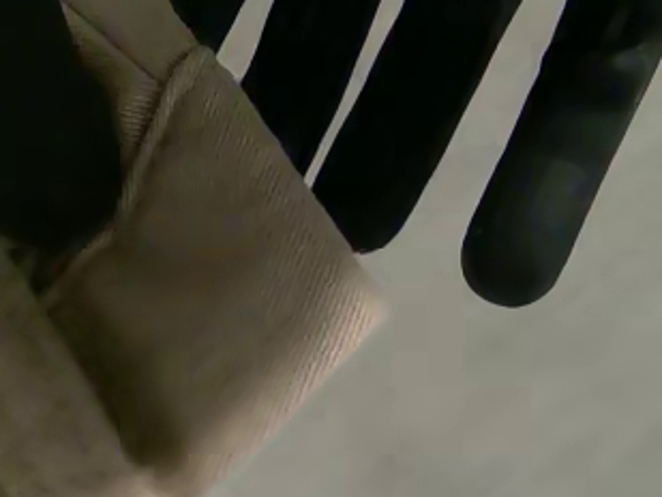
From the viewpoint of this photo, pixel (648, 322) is 509 mm away.
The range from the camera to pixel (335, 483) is 527 mm.
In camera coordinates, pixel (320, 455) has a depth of 527 mm.
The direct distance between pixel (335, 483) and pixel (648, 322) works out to 209 mm.
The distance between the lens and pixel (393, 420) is 527 mm.
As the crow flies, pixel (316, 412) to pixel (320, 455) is 27 mm.
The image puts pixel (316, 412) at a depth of 529 mm.
